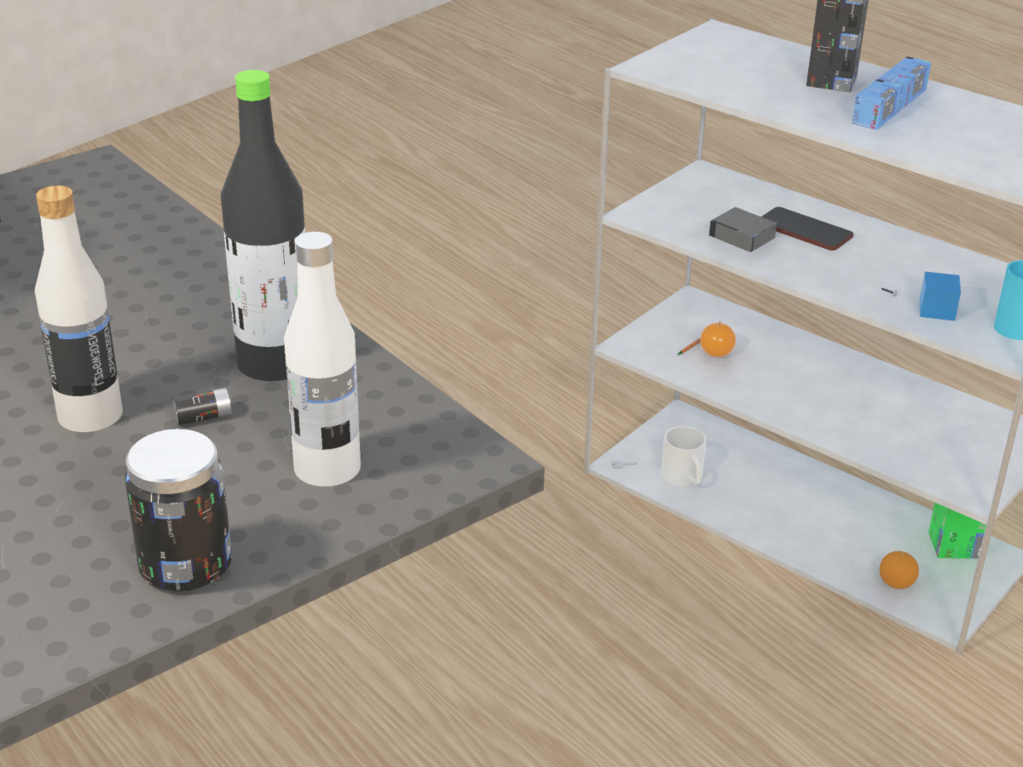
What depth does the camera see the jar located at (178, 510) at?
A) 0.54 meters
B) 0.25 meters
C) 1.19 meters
C
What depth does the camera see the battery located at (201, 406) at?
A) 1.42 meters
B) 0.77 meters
A
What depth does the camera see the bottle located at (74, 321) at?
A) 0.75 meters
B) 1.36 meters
B
